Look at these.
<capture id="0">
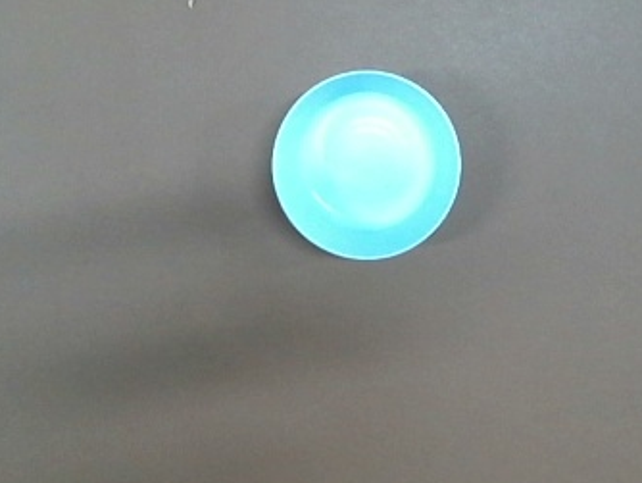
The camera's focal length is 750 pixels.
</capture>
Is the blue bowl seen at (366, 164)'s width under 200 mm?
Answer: Yes
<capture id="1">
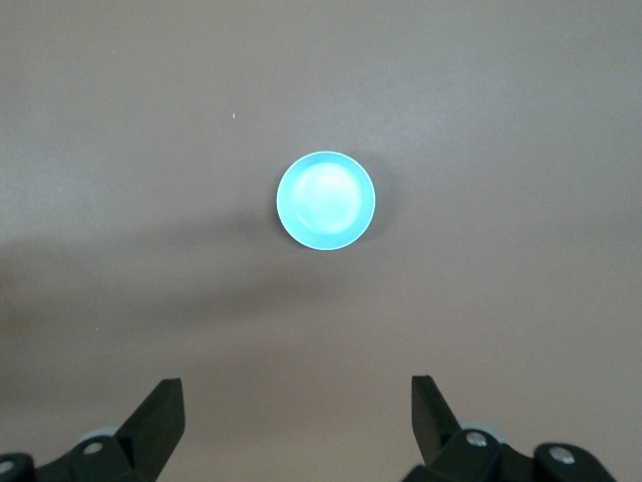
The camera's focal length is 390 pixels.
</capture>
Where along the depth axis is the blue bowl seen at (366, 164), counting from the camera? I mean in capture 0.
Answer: It's about 513 mm away.
